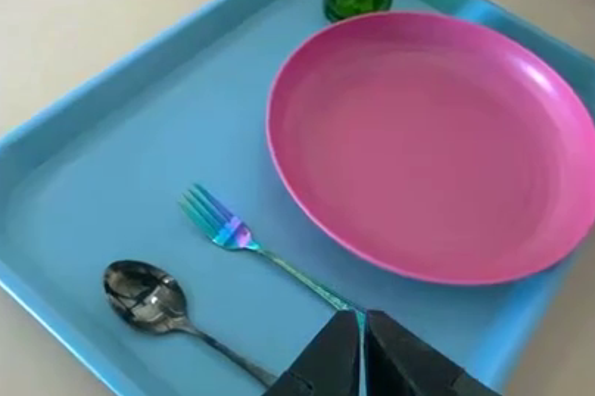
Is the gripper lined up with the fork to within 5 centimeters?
No
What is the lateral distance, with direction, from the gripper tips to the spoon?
11.9 centimeters left
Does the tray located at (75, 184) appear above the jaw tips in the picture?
Yes
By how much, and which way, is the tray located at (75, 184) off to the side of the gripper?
18.1 centimeters left
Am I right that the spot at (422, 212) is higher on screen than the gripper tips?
Yes
